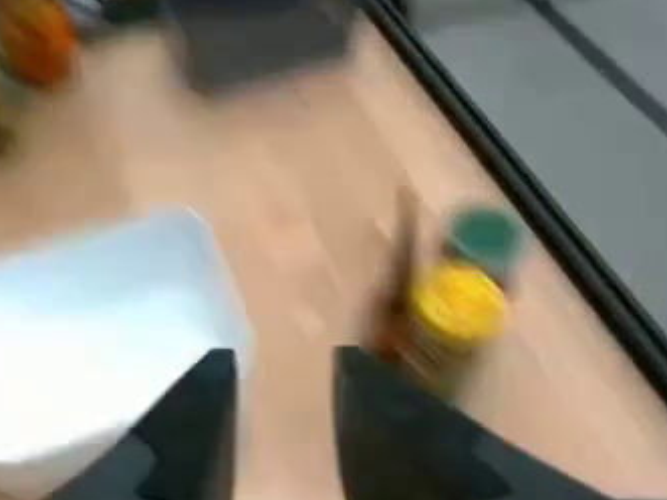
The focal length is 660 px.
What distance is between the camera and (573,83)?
2.02 metres

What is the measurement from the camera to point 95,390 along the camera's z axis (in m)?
0.43

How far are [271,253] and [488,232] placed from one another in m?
0.18

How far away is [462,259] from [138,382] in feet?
0.75

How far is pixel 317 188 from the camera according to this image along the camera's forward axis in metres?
0.57

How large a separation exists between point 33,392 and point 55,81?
1.149 feet

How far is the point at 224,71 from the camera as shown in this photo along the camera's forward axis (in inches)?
24.70

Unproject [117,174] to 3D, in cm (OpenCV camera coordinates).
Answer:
(-19.3, -6.8, 56.4)

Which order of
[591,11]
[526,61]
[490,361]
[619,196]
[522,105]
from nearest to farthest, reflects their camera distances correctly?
[490,361] → [619,196] → [522,105] → [526,61] → [591,11]

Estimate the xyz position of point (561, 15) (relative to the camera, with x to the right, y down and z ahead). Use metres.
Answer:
(0.705, -0.744, 2.239)

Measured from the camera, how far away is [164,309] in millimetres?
477

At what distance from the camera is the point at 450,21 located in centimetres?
220.6

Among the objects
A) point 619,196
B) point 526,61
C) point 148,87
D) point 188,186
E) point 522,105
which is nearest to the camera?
point 188,186

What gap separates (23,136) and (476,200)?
417mm

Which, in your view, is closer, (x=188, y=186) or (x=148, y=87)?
(x=188, y=186)

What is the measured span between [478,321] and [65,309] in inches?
11.42

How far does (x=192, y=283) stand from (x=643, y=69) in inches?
76.56

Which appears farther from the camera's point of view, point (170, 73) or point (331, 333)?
point (170, 73)

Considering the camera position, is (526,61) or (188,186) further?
(526,61)

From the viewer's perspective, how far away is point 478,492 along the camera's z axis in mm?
64

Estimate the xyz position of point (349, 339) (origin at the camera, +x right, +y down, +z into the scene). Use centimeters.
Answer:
(0.9, 6.4, 47.7)

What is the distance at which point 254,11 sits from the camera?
0.72 m

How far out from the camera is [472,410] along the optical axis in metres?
0.45
